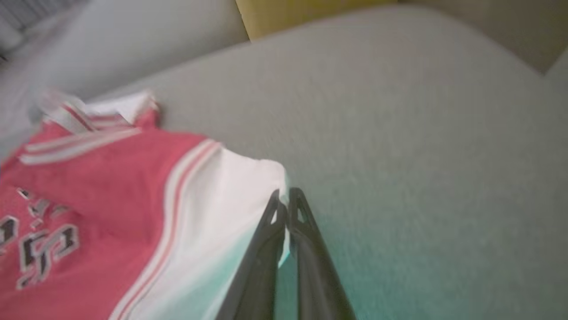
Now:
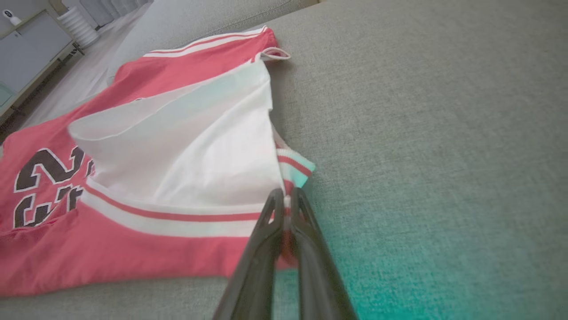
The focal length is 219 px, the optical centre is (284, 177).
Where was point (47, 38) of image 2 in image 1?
out of view
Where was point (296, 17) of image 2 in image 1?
[204, 70]
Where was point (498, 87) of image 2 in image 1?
[337, 166]
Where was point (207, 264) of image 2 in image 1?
out of view
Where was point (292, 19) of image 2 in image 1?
[200, 72]
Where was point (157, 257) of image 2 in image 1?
out of view
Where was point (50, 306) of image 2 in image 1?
out of view
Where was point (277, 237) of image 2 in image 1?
on the gripper
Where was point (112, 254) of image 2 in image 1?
out of view
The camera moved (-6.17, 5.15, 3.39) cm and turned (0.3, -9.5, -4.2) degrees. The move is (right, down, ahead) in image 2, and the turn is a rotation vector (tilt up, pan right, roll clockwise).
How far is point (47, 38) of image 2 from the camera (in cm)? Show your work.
Same point in image 1: out of view, so can't triangulate
Depth by eye ≈ 198.8 cm
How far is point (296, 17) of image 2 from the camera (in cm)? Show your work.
Same point in image 1: (204, 70)
Lens distortion: small
Corrected for the turn = (204, 70) rotated by (-0.3, 9.5, 4.2) degrees = (251, 72)
Disparity in y = 72 - 17 = 55 px
Pixels from centre = 72 - 177 = -105 px
Depth = (focal length × move down - pixels from centre × move ahead) / disparity = (219 × 5.15 - (-105) × 3.39) / 55 = (1127.85 - (-355.95)) / 55 = 1483.8 / 55 = 27.0 cm
